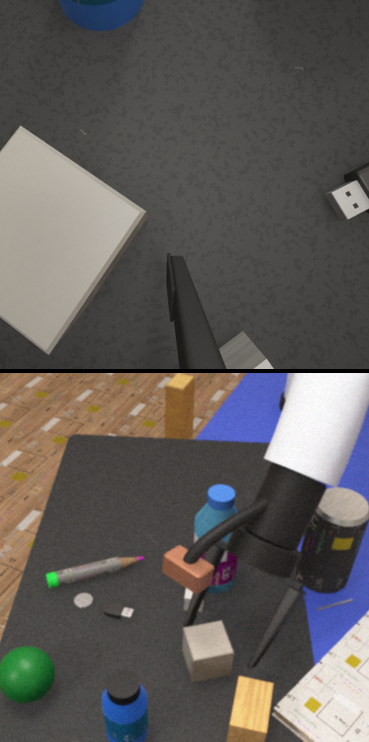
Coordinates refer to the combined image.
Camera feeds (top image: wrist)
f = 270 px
The along-axis distance from the fingertips to the plug works out to 2.5 cm.
The side offset from the fingertips to the plug works out to 12.2 cm to the right.
In the wrist camera frame, the gripper points at the plug by going up.
